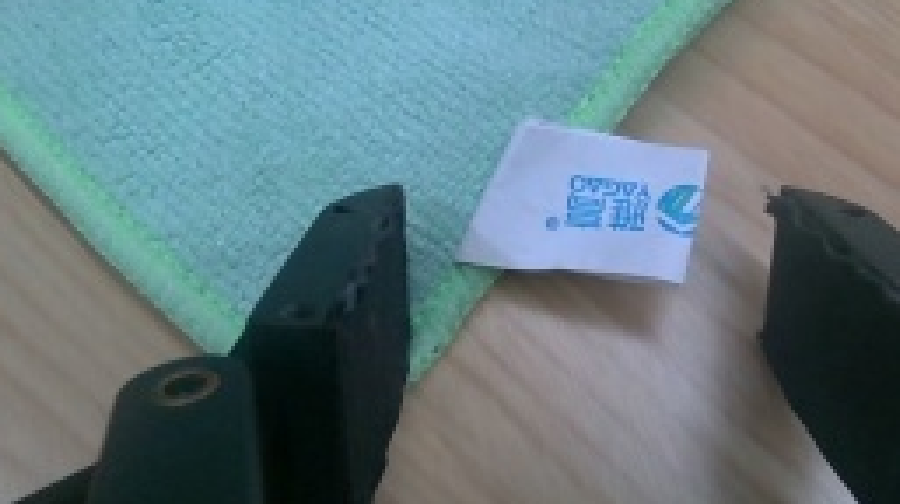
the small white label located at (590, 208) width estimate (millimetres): 27
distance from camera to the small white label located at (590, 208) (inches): 4
